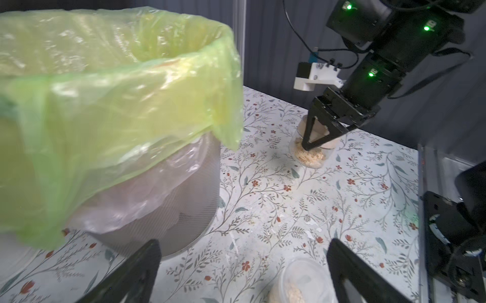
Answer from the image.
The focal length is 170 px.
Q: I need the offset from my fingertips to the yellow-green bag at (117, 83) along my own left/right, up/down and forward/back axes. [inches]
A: left by 2.7 inches / up by 3.0 inches / forward by 1.5 inches
